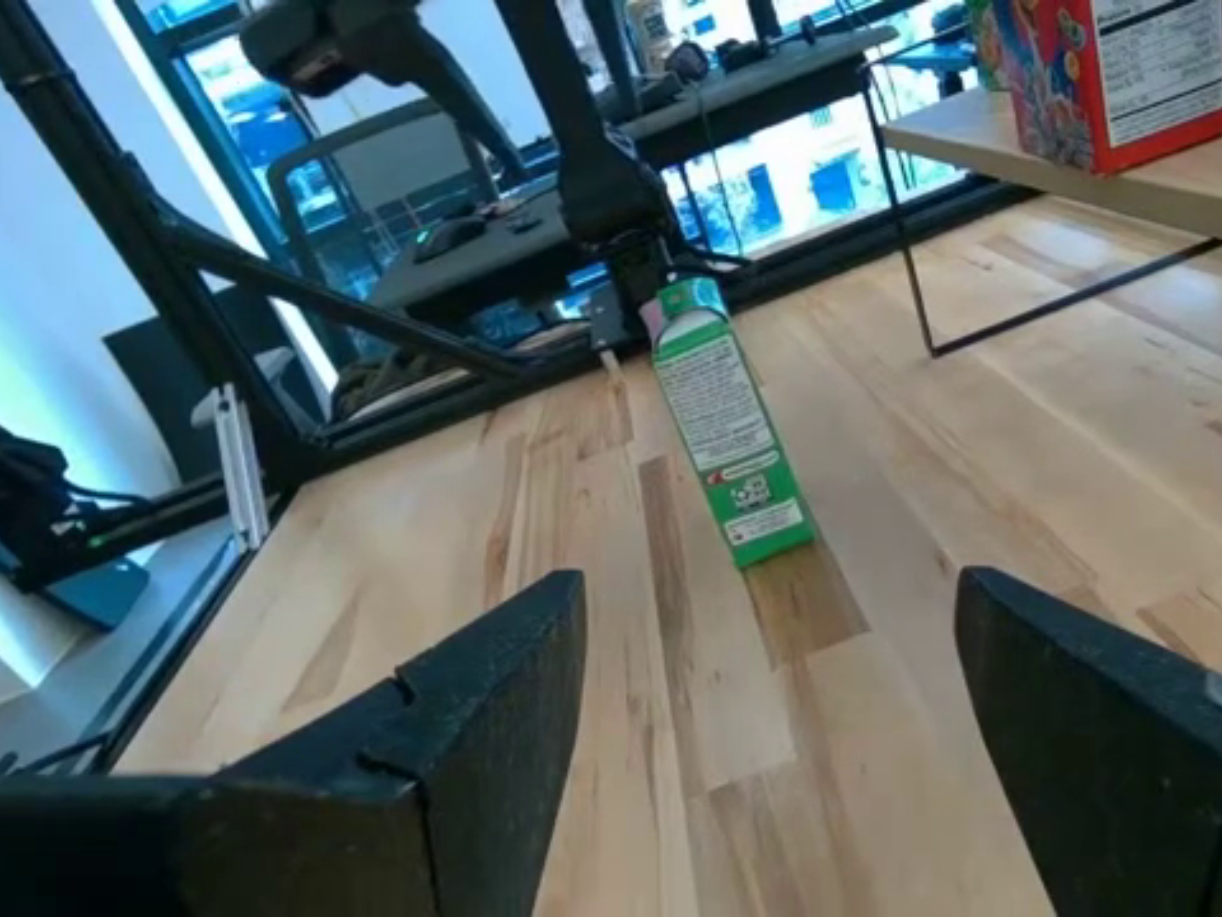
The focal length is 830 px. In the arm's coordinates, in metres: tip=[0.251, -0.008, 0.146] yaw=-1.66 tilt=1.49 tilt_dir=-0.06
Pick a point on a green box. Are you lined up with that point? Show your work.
Green box: at (724, 421)
Spot straight below the gripper: below the picture
Error right in the picture ≈ -0.027 m
Error up in the picture ≈ 0.247 m
Picture right, in the arm's axes = (cos(yaw), sin(yaw)) = (cos(-1.66), sin(-1.66)) = (-0.089, -0.996)
Picture up, in the arm's axes = (-sin(yaw), cos(yaw)) = (0.996, -0.089)
Move = error right × picture right + error up × picture up = -0.027 × (-0.089, -0.996) + 0.247 × (0.996, -0.089) = (0.248, 0.005) m
Goal = tip + move = (0.251, -0.008) + (0.248, 0.005) = (0.499, -0.003) m
Distance to move = √(0.248² + 0.005²) = 0.248 m
Lined up (within 0.02 m)? 0.248 ≥ 0.02, so no
